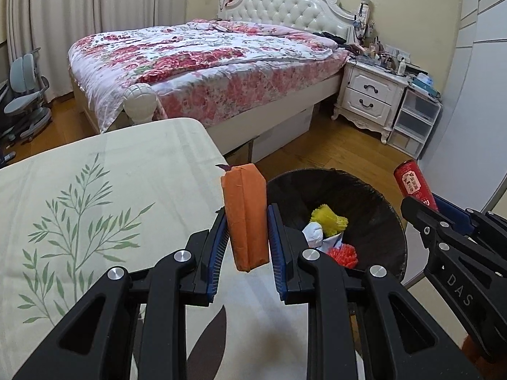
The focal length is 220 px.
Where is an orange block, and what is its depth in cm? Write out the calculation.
Location: (244, 184)
Edges: (227, 220), (266, 215)
Apparent size = √((266 − 227)² + (220 − 215)²) = 39 px
True size ≈ 1.9 cm
Distance = focal length × true size ÷ apparent size = 220 × 1.9 ÷ 39 = 10.7 cm
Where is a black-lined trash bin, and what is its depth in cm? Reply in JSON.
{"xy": [374, 229], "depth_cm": 34.8}
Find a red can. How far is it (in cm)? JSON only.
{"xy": [408, 175], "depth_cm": 13.9}
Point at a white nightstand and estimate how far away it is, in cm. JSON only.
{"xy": [370, 92], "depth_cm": 148.9}
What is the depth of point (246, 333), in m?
0.135
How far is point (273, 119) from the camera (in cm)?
112.3
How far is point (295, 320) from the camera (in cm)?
14.7
